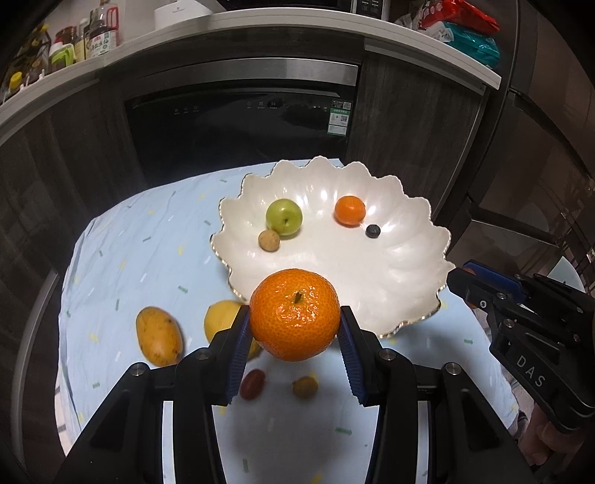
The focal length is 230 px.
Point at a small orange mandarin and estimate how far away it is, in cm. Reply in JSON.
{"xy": [350, 210], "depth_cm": 31.0}
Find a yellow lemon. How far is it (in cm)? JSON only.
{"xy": [223, 320], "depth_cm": 18.6}
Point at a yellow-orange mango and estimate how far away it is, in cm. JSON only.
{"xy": [159, 335], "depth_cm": 18.3}
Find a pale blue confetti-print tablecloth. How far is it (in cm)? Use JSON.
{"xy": [123, 261], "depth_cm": 26.7}
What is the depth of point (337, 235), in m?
0.317
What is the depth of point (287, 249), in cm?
29.6
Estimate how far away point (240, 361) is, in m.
0.087
